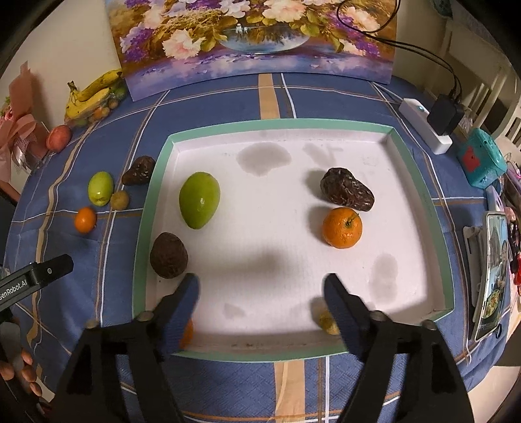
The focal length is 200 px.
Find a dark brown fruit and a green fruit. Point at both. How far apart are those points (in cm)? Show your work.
Dark brown fruit: pixel (140, 172), depth ≈ 19.9 cm
Green fruit: pixel (199, 194), depth ≈ 16.4 cm
Offset in the image plane ≈ 9.5 cm
Depth offset = 19.9 - 16.4 = 3.5 cm
Distance = √(offset in the image plane² + depth offset²) = √(9.5² + 3.5²) = 10.1 cm
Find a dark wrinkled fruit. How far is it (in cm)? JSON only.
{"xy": [341, 187], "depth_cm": 16.0}
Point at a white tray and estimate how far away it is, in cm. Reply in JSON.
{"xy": [261, 259], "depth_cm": 17.1}
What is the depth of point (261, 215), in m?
0.187
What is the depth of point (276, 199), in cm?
19.3
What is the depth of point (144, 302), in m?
0.145
